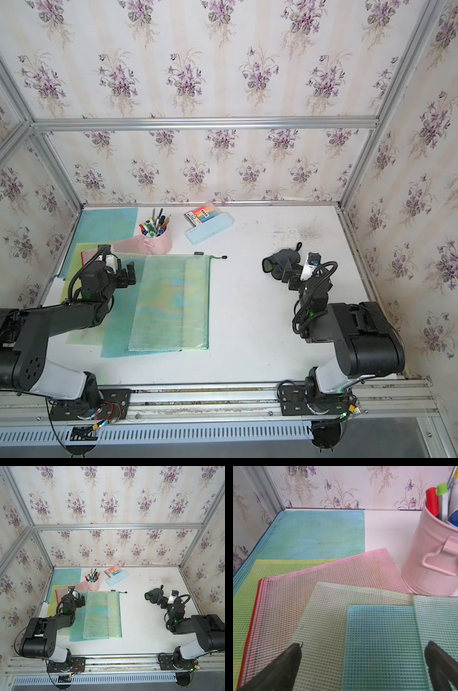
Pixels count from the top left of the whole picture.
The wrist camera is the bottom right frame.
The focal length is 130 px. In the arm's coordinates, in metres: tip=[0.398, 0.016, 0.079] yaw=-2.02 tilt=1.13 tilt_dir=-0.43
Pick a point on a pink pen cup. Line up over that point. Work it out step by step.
Pink pen cup: pixel (448, 554)
Spot straight below the gripper: (365, 659)
Error right in the image: about 0.089 m
Error up in the image: about 0.080 m
Image right, in the arm's axes = (cos(yaw), sin(yaw)) = (cos(-2.02), sin(-2.02)) = (-0.434, -0.901)
Image up, in the arm's axes = (-sin(yaw), cos(yaw)) = (0.901, -0.434)
Move = error right * image right + error up * image up = 0.089 * (-0.434, -0.901) + 0.080 * (0.901, -0.434) = (0.033, -0.115) m
New position = tip + move = (0.398, 0.016) + (0.033, -0.115) = (0.431, -0.099) m
Length of the move = sqrt(0.033^2 + (-0.115)^2) = 0.120 m
Lined up before moving (within 0.02 m)? 0.120 >= 0.02, so no
